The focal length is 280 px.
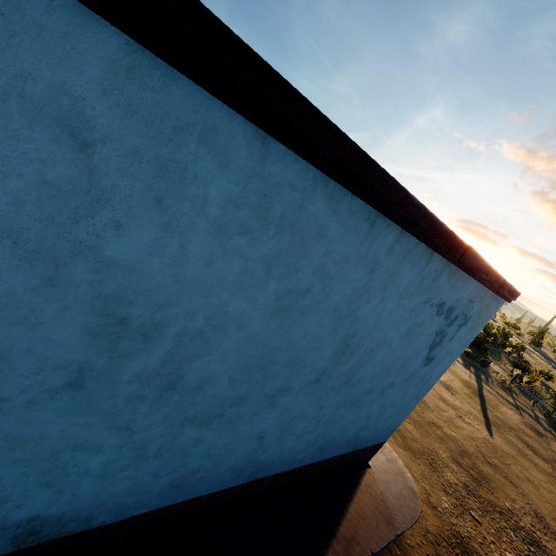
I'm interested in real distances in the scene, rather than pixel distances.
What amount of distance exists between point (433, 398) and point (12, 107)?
14906mm

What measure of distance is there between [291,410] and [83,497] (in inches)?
86.9

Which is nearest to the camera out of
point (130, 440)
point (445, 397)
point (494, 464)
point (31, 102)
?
point (31, 102)

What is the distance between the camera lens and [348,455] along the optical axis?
5688 mm

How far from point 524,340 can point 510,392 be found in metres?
65.0

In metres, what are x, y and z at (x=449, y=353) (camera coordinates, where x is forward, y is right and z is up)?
(5.40, 3.33, -1.46)

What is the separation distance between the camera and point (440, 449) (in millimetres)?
8820

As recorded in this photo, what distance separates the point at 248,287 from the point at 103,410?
1446 mm

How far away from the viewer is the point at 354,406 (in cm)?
446

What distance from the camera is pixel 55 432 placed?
79.4 inches

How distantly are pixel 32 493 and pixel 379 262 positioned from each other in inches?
141

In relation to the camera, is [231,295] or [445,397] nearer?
[231,295]

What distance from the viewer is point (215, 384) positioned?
2.59 metres

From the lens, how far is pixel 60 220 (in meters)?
1.39

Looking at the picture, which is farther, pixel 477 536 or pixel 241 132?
pixel 477 536

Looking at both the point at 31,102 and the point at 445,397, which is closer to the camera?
the point at 31,102

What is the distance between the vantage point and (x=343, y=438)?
5.00m

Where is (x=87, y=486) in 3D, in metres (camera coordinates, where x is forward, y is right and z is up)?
(2.46, -1.69, -1.84)

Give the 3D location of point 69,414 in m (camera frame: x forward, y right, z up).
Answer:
(2.00, -1.50, -0.98)

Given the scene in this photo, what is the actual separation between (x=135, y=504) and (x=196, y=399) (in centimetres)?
156

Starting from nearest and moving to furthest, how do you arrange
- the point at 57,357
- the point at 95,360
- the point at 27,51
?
the point at 27,51, the point at 57,357, the point at 95,360

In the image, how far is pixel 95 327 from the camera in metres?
1.76

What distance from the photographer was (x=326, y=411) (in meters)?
4.06
